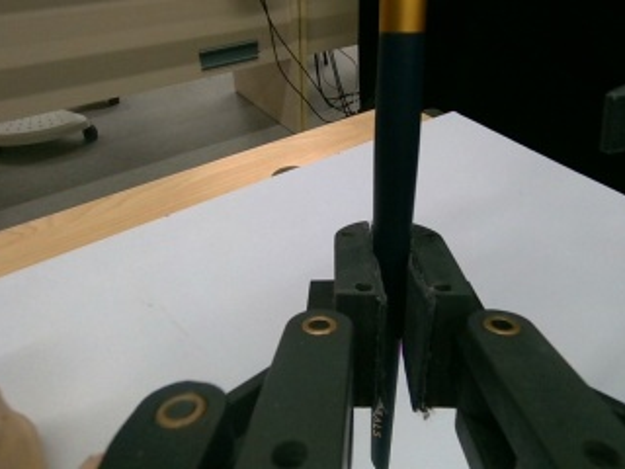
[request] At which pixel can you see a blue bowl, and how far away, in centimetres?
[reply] The camera can't see the blue bowl from here.
[request] distance camera the spot at <90, 446>
Round it. Answer in a sentence.
[reply] It's 25 centimetres away.
[request] Give me the depth of the dark brush near <395, 186>. Round it. Tell me briefly.
[reply] Depth: 8 centimetres.
